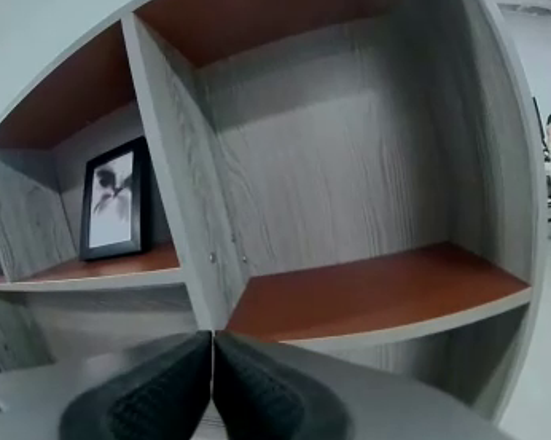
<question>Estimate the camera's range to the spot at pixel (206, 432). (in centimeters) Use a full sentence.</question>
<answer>The spot at pixel (206, 432) is at a depth of 32.6 centimeters.</answer>
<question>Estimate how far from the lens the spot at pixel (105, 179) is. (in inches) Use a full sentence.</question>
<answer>The spot at pixel (105, 179) is at a depth of 10.6 inches.</answer>
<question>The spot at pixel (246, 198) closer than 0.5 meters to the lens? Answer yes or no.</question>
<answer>Yes.</answer>
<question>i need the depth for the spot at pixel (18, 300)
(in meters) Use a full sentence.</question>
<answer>Looking through the camera, the spot at pixel (18, 300) is about 0.366 meters away.</answer>
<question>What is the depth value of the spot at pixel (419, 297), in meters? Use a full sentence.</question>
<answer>The distance between the lens and the spot at pixel (419, 297) is 0.181 meters.</answer>
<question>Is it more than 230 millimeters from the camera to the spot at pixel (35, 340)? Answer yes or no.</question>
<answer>Yes.</answer>
